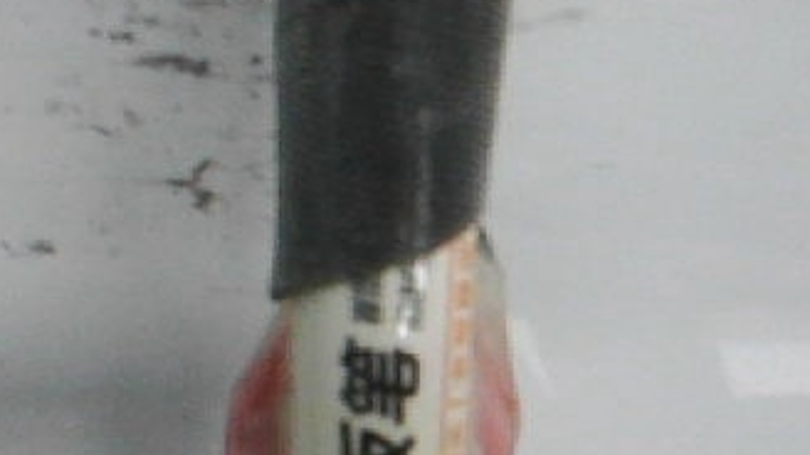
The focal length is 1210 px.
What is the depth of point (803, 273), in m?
0.173
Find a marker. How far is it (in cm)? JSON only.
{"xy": [371, 429], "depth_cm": 10.2}
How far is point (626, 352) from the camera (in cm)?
18.0
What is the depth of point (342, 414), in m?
0.102
